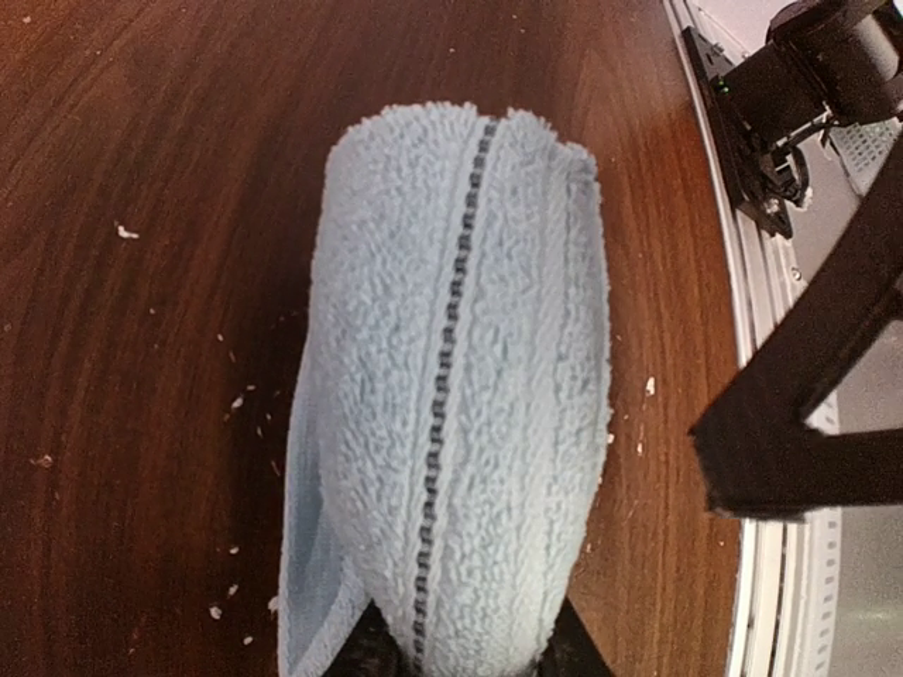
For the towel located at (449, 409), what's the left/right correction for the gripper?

left: 0.3 centimeters

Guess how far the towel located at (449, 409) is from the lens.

6.7 centimeters

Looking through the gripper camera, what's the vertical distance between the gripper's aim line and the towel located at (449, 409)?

up: 5.2 centimeters

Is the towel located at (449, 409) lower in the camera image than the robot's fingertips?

no

